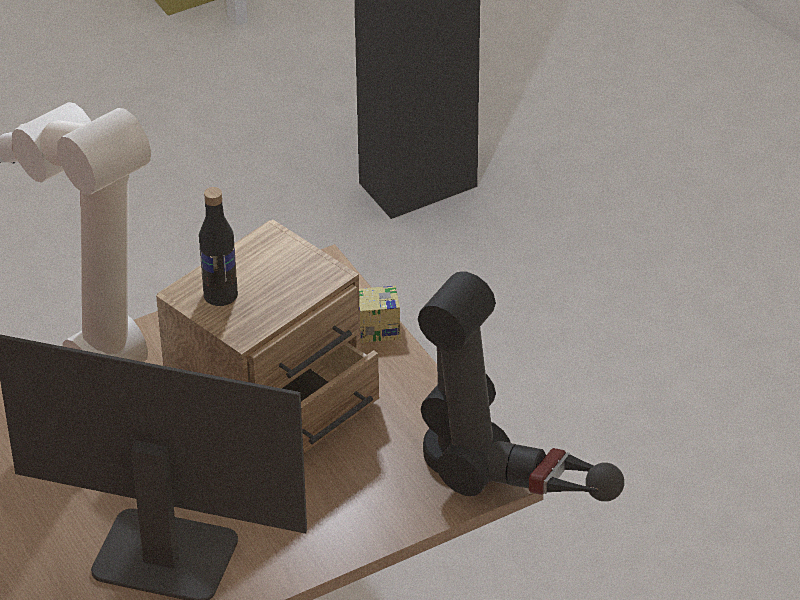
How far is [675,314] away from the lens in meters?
5.923

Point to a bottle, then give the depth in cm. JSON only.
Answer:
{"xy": [217, 252], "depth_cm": 424.0}

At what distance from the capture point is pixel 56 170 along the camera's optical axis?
432.3 centimetres

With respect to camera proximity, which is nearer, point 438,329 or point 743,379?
point 438,329

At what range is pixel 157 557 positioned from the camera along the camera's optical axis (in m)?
4.204

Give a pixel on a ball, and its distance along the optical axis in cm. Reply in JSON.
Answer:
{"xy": [605, 481], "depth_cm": 421.8}

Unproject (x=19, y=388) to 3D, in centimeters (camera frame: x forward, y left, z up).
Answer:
(405.9, 62.1, -14.4)

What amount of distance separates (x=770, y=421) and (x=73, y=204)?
184.0 centimetres

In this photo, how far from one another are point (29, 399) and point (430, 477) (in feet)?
2.443

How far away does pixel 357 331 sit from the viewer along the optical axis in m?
4.444

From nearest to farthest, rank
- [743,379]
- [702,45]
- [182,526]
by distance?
[182,526] → [743,379] → [702,45]

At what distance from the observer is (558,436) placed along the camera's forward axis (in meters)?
5.622

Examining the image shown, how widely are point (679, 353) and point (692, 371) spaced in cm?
6.6

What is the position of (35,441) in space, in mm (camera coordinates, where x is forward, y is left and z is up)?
(4135, 606, -235)

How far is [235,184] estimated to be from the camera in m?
6.301

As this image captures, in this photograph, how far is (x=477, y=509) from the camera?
4321mm

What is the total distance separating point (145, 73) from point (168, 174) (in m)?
0.438

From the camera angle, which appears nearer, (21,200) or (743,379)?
(743,379)

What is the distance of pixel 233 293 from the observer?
431.9cm
